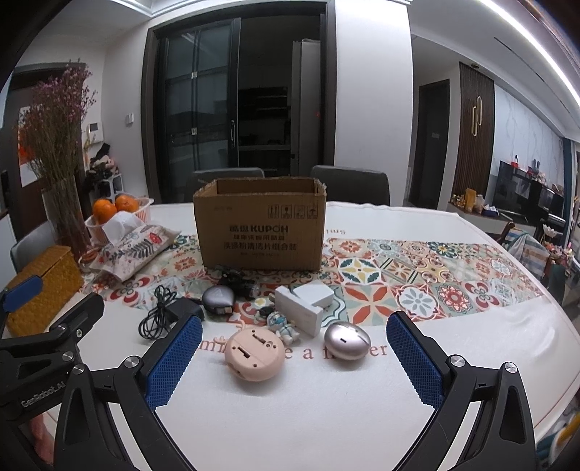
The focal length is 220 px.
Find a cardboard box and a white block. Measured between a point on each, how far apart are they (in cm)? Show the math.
Cardboard box: pixel (252, 223), depth ≈ 36.4 cm
White block: pixel (315, 291), depth ≈ 33.9 cm
Difference across the image ≈ 14.8 cm
Depth difference = 36.4 - 33.9 = 2.5 cm
Total distance = √(difference across the image² + depth difference²) = √(14.8² + 2.5²) = 15.0 cm
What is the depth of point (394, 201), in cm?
161.2
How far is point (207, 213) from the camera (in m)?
0.359
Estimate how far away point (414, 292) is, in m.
0.363
